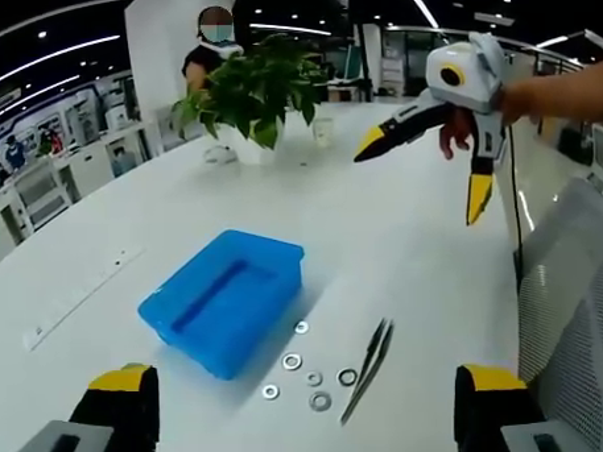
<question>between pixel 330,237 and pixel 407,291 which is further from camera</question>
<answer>pixel 330,237</answer>
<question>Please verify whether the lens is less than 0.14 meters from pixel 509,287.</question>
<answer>no</answer>
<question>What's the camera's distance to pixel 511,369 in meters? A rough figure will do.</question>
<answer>around 0.19 meters</answer>
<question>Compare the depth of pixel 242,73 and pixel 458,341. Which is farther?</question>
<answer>pixel 242,73</answer>
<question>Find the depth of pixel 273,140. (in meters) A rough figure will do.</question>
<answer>around 0.62 meters</answer>
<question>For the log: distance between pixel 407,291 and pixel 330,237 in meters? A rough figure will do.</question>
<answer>around 0.15 meters</answer>
